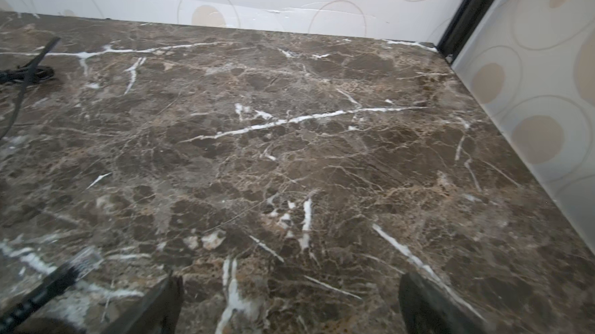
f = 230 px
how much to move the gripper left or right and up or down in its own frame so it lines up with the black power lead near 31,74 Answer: Left by 269 mm, up by 55 mm.
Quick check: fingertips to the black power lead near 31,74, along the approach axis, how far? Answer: 189 mm.
